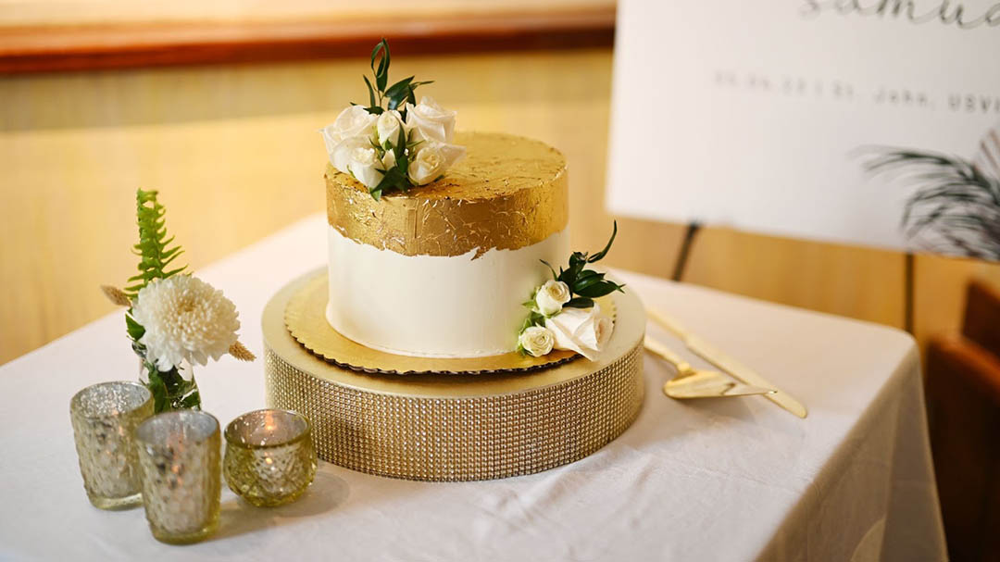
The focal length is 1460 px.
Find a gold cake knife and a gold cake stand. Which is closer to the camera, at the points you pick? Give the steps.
Gold cake knife: pixel (726, 362), depth ≈ 138.9 cm
Gold cake stand: pixel (458, 405), depth ≈ 116.8 cm
Depths: 116.8 < 138.9
Closer to the camera: gold cake stand
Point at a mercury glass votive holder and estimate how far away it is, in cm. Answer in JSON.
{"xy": [180, 474], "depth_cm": 106.3}
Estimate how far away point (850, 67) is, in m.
1.647
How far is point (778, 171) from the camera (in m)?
1.742
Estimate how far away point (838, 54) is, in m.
1.647
